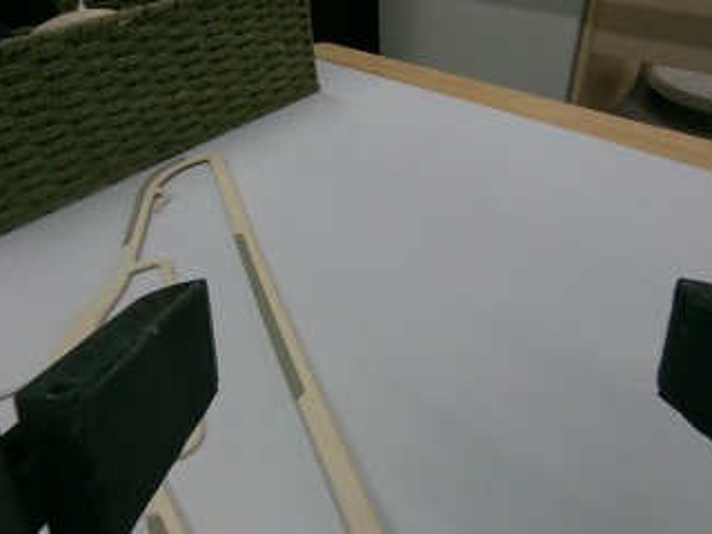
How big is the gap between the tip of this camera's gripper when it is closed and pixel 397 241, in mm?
218

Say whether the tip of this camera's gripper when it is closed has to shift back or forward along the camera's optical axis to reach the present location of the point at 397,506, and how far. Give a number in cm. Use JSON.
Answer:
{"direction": "forward", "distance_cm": 8.8}

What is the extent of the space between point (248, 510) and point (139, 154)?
32.6 centimetres

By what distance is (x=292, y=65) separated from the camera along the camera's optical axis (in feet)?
1.62

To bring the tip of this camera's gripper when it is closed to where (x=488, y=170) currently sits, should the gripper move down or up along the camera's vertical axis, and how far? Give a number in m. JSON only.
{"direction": "up", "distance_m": 0.086}

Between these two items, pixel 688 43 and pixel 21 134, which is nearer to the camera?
pixel 21 134

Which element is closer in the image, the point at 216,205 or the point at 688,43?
the point at 216,205

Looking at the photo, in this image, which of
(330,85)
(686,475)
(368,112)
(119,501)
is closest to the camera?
(119,501)

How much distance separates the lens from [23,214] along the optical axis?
0.38 meters

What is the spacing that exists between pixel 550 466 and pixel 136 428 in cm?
18.8

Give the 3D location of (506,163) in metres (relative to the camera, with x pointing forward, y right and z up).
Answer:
(0.386, 0.123, 0.085)

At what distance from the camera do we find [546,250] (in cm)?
30.5

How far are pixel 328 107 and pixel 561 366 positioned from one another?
14.12 inches

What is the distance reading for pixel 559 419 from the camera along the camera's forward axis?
21.8 centimetres

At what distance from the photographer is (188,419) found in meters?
0.08

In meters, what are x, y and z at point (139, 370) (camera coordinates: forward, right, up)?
(0.071, -0.031, -0.015)

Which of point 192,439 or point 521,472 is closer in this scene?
point 521,472

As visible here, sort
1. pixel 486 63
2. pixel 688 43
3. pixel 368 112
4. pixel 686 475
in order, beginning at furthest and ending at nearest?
pixel 486 63
pixel 688 43
pixel 368 112
pixel 686 475

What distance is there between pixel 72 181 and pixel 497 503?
15.12 inches

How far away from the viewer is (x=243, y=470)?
21.9cm

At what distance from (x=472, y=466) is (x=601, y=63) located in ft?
5.15

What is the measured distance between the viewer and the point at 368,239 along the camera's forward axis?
333 millimetres

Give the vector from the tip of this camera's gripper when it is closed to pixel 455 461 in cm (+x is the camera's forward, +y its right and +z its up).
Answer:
(9.9, 2.6, -7.7)

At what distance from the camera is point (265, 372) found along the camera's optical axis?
0.846 ft

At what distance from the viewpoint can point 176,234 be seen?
35.7 cm

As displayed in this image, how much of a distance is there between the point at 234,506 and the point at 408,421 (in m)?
0.08

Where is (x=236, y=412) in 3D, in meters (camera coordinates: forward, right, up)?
(0.242, -0.058, -0.072)
